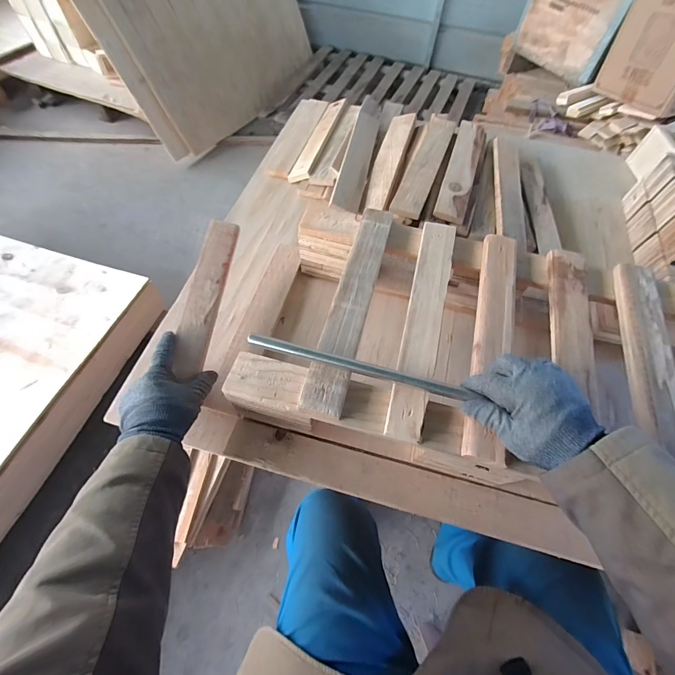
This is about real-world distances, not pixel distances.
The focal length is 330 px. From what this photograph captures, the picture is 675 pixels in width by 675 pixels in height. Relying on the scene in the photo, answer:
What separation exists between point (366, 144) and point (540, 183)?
1.353ft

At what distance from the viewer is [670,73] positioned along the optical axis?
1.06 metres

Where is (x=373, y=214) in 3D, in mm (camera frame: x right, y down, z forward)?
(60, -203, 538)

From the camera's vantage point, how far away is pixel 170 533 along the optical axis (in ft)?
1.12

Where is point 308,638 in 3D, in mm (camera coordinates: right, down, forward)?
(-38, 400, 432)

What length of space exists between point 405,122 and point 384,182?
9.22 inches

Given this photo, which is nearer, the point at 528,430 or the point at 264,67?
the point at 528,430

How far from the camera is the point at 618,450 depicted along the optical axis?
29.5cm

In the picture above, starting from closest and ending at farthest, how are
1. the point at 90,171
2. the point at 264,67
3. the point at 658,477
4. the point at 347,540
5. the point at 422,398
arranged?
the point at 658,477 < the point at 422,398 < the point at 347,540 < the point at 90,171 < the point at 264,67

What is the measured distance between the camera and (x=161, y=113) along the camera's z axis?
1.65 metres

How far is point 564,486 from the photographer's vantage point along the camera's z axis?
0.32 metres

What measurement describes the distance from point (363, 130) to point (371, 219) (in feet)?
1.31

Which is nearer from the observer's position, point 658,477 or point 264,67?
point 658,477

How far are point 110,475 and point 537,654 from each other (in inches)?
21.73

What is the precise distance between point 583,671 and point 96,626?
0.55 metres

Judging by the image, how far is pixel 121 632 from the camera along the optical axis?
258 mm

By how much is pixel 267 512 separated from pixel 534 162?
1193mm

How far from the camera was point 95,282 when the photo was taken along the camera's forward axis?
1.06 meters

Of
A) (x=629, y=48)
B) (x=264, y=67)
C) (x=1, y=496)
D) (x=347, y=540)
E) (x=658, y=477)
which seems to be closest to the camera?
(x=658, y=477)

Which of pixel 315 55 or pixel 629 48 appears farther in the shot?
pixel 315 55

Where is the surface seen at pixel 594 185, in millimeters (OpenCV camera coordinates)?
(632, -375, 801)

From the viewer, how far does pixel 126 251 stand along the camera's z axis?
1.35 m

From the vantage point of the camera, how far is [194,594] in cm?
88.8
